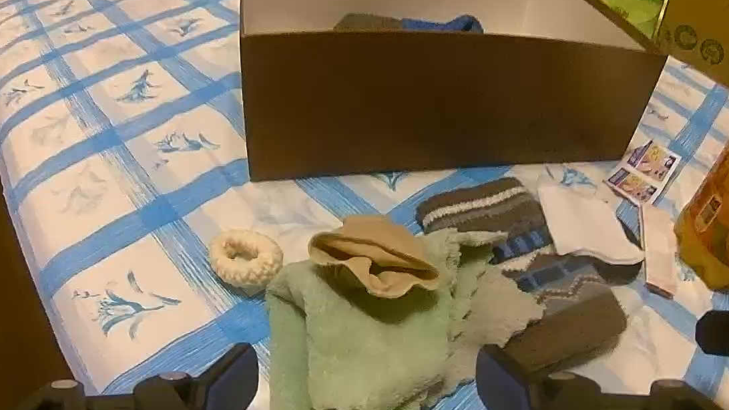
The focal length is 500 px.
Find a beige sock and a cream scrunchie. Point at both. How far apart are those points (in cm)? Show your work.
Beige sock: at (375, 262), depth ≈ 25.7 cm
Cream scrunchie: at (245, 258), depth ≈ 31.0 cm
Gap across the image ≈ 8.2 cm
Depth gap = 31.0 - 25.7 = 5.3 cm
Straight-line distance = √(gap across the image² + depth gap²) = √(8.2² + 5.3²) = 9.8 cm
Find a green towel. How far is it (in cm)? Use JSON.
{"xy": [355, 342], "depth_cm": 22.9}
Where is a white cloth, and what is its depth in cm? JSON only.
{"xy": [581, 223], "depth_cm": 32.4}
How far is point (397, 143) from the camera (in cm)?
36.2
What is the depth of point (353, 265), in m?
0.248
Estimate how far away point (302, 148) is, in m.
0.348
